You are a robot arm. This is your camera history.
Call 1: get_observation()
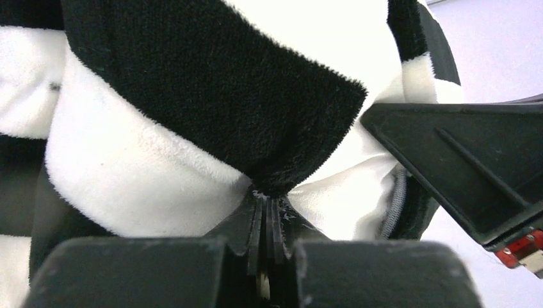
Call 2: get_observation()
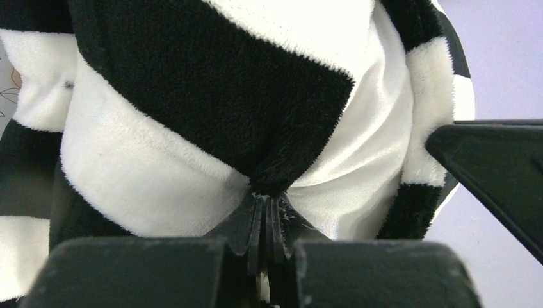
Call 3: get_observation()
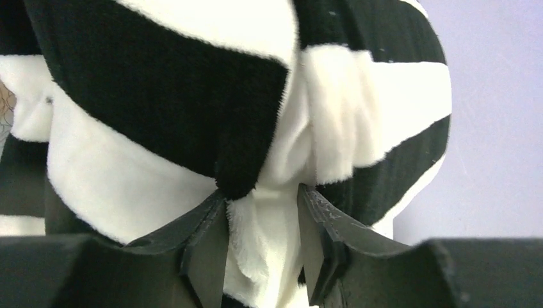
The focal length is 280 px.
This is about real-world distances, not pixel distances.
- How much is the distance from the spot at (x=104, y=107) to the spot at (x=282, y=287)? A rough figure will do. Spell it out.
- Five inches
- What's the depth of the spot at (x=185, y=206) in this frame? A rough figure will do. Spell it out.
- Five inches
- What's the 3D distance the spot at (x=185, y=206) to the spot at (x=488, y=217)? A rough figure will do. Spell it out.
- Twenty-nine inches
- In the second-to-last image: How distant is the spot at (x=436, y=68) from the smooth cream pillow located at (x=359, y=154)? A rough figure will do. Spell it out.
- Two inches
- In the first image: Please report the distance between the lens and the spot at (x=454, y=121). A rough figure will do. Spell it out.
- Five inches
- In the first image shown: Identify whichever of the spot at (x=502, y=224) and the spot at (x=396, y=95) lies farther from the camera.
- The spot at (x=396, y=95)
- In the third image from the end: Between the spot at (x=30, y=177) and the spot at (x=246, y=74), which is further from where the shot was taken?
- The spot at (x=30, y=177)
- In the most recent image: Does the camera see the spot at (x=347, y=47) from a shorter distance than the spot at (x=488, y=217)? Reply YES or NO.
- YES
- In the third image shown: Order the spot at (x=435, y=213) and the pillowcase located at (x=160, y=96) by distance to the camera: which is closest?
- The pillowcase located at (x=160, y=96)
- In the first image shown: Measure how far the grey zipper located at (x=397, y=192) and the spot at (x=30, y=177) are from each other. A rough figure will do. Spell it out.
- Eight inches
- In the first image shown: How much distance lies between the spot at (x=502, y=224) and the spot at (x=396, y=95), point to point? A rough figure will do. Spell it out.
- Three inches
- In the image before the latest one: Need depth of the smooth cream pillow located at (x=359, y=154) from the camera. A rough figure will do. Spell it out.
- Five inches
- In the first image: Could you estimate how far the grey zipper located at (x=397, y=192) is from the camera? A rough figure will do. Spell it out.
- Six inches
